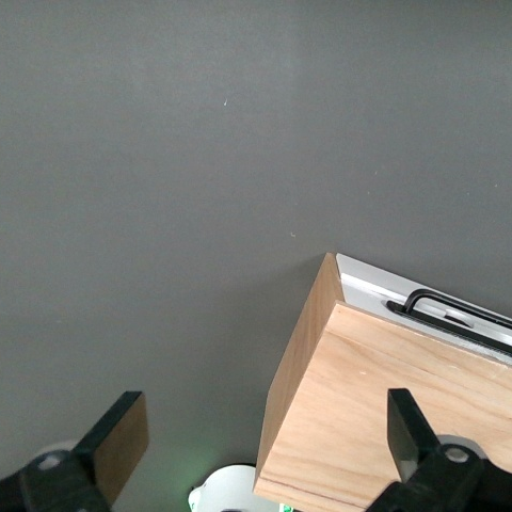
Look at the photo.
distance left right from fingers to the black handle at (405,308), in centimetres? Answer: It comes to 13.5cm right.
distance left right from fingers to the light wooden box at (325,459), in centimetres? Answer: It comes to 4.5cm right.
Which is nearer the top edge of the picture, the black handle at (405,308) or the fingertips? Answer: The black handle at (405,308) is closer to the top edge than the fingertips.
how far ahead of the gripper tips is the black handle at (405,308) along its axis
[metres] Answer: 0.301m.
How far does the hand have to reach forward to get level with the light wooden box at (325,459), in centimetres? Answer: Around 27.9cm forward.
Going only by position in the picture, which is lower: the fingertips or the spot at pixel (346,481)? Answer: In the picture, the spot at pixel (346,481) appears lower than the fingertips.
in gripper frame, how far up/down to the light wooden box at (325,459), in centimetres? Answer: Move 18.4cm down.
